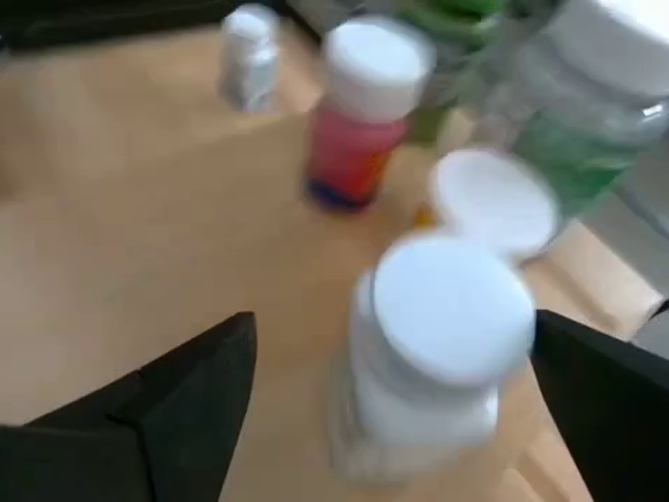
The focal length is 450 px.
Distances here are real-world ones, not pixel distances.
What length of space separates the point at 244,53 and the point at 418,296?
14.81 inches

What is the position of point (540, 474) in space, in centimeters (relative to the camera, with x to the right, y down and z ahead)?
(8.4, 9.1, 17.9)

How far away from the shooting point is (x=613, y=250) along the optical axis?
244 millimetres

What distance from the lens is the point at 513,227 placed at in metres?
0.14

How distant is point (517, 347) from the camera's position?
96 millimetres

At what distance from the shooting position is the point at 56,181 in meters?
0.37

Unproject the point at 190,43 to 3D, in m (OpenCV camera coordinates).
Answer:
(-0.157, -0.226, 0.501)

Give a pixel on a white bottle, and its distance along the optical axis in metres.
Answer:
(438, 342), 0.095 metres

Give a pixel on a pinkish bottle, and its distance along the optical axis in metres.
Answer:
[364, 119], 0.171 metres

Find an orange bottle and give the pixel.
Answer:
(494, 207)

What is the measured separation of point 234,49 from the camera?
1.367 ft

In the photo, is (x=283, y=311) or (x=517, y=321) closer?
(x=517, y=321)

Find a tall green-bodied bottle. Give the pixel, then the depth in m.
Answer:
(600, 96), 0.151 m

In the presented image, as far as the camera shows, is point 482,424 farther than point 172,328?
No

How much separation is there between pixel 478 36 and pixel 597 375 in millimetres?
178

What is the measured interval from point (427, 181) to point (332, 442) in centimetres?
14.5

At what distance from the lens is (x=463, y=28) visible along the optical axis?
0.20m

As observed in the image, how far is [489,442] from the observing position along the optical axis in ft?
0.56

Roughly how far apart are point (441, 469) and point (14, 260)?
177 millimetres

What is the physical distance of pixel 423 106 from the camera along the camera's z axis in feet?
0.77

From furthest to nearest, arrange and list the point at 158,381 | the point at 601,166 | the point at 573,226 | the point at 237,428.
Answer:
the point at 573,226
the point at 601,166
the point at 237,428
the point at 158,381
